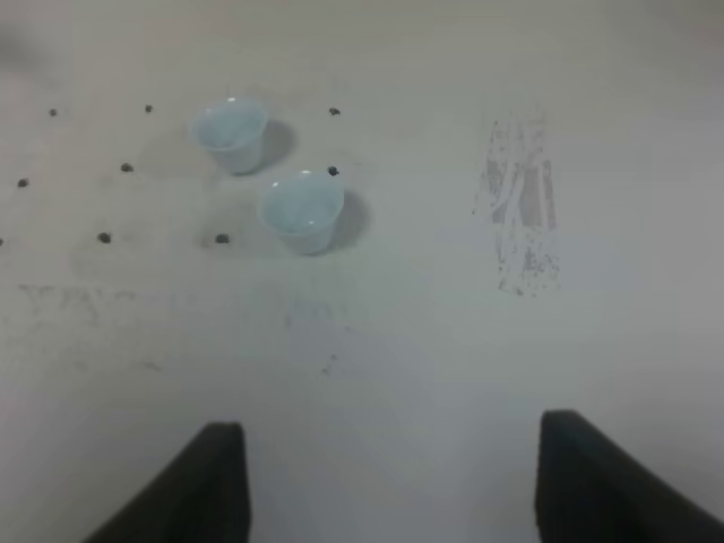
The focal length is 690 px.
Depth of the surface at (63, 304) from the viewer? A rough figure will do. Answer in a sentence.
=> It's about 47 centimetres away.
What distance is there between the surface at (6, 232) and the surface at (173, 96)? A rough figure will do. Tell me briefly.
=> About 18 centimetres apart.
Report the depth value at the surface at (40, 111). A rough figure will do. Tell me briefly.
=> Close to 59 centimetres.
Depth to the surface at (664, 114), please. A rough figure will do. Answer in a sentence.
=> The camera is 54 centimetres from the surface at (664, 114).
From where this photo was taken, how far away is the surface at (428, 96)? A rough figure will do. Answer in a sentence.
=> Its depth is about 57 centimetres.
